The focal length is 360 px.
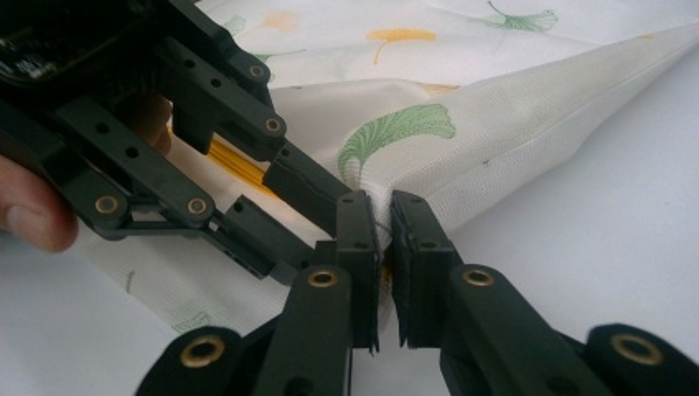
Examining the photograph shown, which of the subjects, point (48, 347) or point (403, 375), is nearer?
point (403, 375)

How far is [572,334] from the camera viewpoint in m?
0.14

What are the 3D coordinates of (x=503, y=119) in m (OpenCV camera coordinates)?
(0.067, -0.034, 0.154)

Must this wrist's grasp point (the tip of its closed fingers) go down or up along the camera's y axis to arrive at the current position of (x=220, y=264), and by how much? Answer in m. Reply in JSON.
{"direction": "down", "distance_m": 0.026}

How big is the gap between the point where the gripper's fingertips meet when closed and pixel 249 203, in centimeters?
4.3

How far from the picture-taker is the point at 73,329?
0.552ft

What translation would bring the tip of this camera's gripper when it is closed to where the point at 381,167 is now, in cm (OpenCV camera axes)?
(0.3, -1.7, 1.3)

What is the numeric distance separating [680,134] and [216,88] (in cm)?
23.3

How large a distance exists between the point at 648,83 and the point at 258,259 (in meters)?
0.23

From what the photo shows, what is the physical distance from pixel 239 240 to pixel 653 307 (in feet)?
0.53

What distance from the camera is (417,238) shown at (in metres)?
0.08

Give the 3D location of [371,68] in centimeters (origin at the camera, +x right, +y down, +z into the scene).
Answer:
(1.7, -9.7, 26.8)

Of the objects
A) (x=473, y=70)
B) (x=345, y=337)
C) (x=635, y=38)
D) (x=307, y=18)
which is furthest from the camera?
(x=307, y=18)

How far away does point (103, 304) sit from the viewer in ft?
0.57

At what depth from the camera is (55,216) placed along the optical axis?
4.24 inches

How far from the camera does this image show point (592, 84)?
0.18 m

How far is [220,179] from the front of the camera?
201 millimetres

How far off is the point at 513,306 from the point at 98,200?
4.42 inches

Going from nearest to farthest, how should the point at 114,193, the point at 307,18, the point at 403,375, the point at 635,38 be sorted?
the point at 114,193, the point at 403,375, the point at 635,38, the point at 307,18

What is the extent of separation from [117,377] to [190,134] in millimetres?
109

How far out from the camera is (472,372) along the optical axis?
6.5cm

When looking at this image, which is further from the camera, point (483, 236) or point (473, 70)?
point (473, 70)

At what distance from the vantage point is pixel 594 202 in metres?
0.17

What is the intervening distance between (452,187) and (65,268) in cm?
20.4

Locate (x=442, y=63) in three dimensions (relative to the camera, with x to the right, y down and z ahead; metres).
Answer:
(0.068, -0.098, 0.260)

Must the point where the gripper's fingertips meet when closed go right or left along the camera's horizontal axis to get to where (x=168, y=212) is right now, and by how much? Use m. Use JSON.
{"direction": "left", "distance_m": 0.065}

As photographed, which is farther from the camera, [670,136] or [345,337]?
[670,136]
